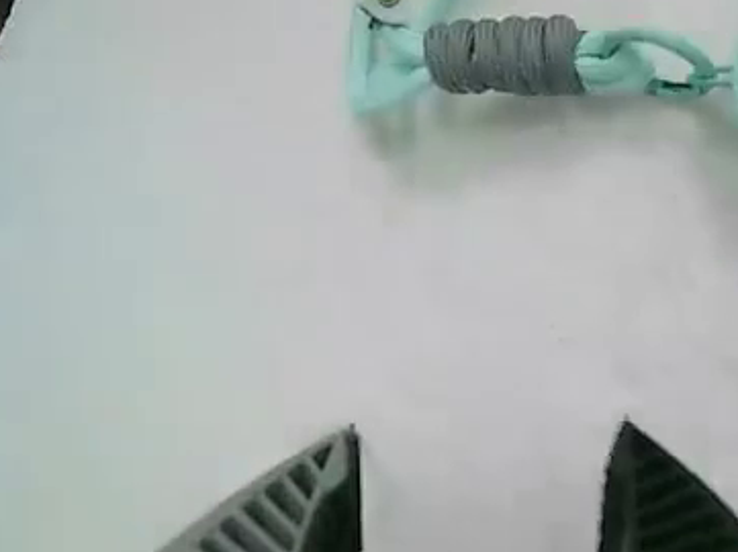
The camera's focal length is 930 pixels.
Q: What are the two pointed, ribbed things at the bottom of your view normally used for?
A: They are gripper fingers, used for grasping and holding objects.
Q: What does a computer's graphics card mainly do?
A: It produces the images that are shown on the screen.
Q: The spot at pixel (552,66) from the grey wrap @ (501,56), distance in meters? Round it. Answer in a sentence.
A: That's roughly 0.01 m.
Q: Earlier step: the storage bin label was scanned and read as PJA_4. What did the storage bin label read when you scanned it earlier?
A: It read PJA_4.
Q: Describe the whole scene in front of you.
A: A pale, mostly empty surface fills the view, with a mint-green item wrapped in grey cord near the top edge. Two dark, ribbed gripper fingers point in from the bottom, with open space between them.
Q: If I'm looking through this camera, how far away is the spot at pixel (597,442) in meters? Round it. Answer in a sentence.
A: I'd say 0.18 m.
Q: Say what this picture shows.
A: It shows a robot gripper's open fingers over a pale surface, with a mint-green and grey corded item at the top.
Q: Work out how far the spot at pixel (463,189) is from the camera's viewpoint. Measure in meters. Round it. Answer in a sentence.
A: That's 0.20 m.
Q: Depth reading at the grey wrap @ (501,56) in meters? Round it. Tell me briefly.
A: Around 0.18 m.
